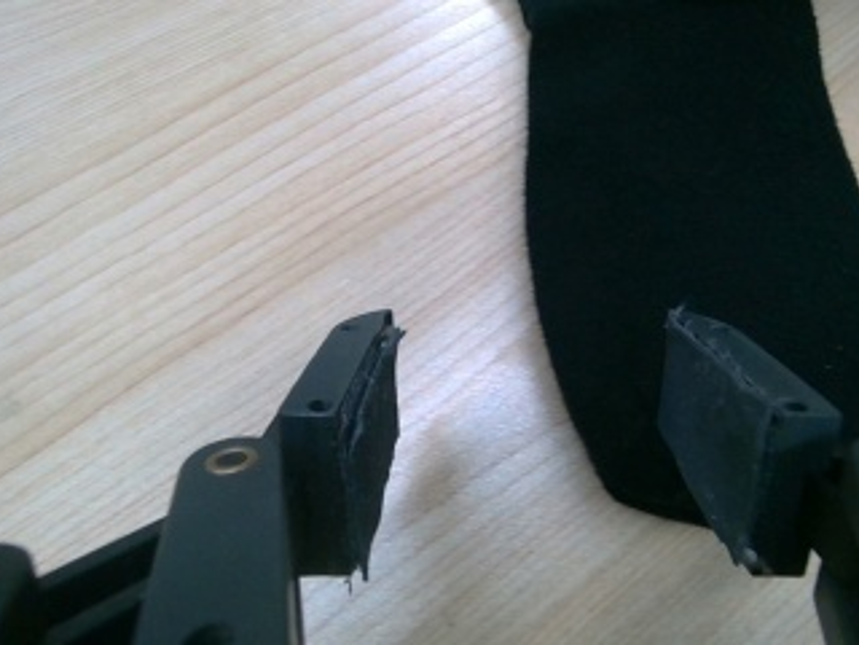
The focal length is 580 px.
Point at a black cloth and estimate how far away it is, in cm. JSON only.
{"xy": [699, 210], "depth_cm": 13.8}
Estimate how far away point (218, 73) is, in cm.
18.5
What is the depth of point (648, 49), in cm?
16.9
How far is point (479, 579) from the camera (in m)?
0.118
